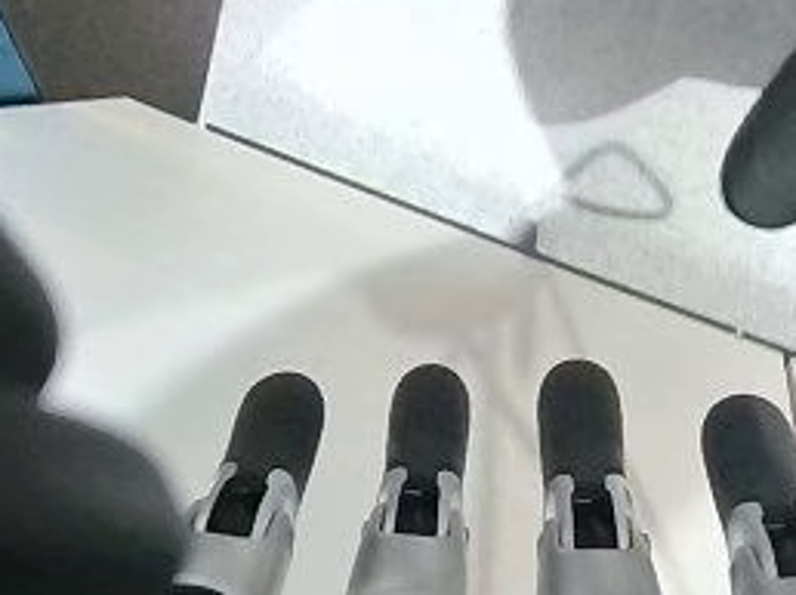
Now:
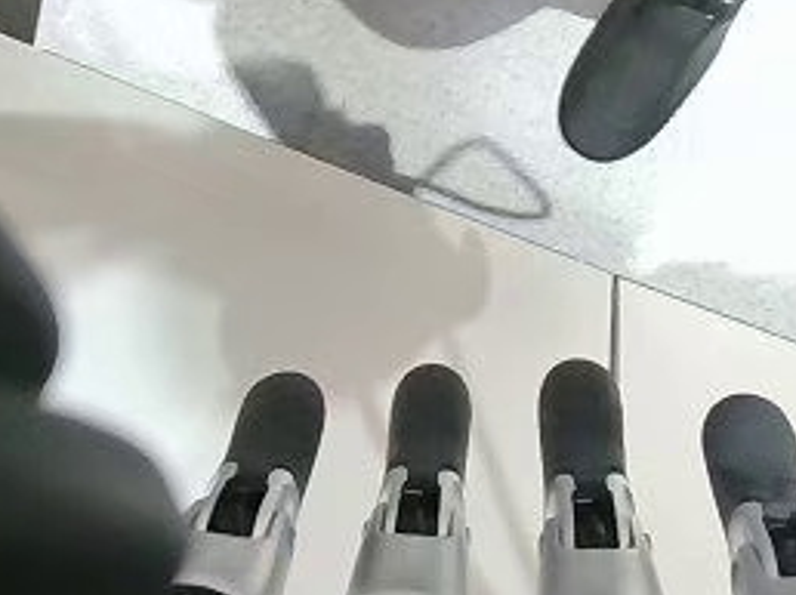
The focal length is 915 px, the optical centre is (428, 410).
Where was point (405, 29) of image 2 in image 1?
[560, 97]
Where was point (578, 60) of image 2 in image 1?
[743, 127]
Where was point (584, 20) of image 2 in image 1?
[751, 87]
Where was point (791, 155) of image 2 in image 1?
out of view
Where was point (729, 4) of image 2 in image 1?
out of view
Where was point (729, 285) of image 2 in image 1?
out of view
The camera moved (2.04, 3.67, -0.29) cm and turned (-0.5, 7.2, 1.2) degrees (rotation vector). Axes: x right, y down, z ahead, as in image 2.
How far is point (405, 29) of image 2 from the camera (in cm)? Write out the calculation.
Same point in image 1: (560, 97)
Lens distortion: small
Corrected for the turn = (560, 97) rotated by (0.5, -7.2, -1.2) degrees = (438, 90)
Parallax in y = 90 - 29 = 61 px
Pixels from centre = 90 - 410 = -320 px
Depth = (focal length * move down - pixels from centre * move ahead) / parallax = (915 * 3.67 - (-320) * (-0.29)) / 61 = (3358.05 - 92.8) / 61 = 3265.25 / 61 = 53.5 cm
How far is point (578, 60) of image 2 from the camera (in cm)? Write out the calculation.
Same point in image 1: (743, 127)
Lens distortion: small
Corrected for the turn = (743, 127) rotated by (0.5, -7.2, -1.2) degrees = (614, 123)
Parallax in y = 123 - 60 = 63 px
Pixels from centre = 123 - 410 = -287 px
Depth = (focal length * move down - pixels from centre * move ahead) / parallax = (915 * 3.67 - (-287) * (-0.29)) / 63 = (3358.05 - 83.23) / 63 = 3274.82 / 63 = 52.0 cm
